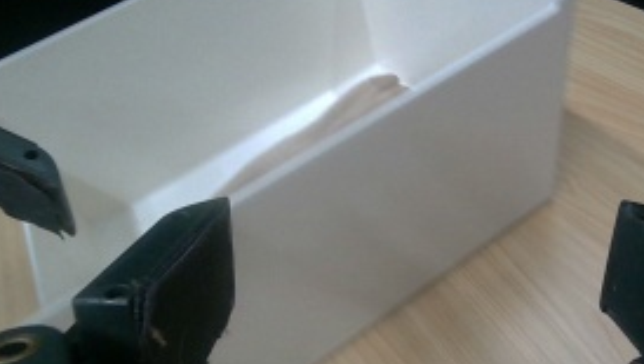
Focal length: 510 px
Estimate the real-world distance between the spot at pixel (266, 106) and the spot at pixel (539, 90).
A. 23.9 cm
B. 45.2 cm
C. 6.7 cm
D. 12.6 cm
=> A
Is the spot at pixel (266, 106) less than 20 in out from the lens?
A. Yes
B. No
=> A
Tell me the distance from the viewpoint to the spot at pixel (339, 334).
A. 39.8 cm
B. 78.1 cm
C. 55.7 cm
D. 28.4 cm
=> D
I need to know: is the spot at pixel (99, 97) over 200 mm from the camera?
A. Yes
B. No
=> A
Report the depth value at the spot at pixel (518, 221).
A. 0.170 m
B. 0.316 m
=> B
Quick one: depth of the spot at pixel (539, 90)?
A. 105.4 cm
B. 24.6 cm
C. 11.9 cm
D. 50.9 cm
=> B
